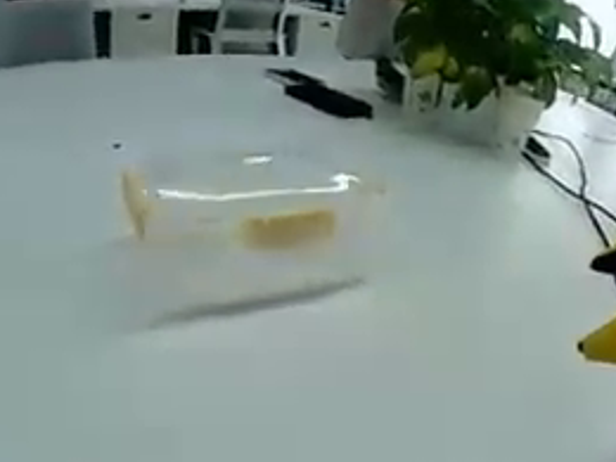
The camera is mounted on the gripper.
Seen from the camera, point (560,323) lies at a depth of 15.1 inches.
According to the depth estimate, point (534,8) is 25.6 inches from the camera.
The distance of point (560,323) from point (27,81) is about 36.4 inches.
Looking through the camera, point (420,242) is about 18.2 inches away.
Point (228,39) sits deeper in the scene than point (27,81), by 87.2 inches.
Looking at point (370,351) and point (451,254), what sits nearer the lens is point (370,351).
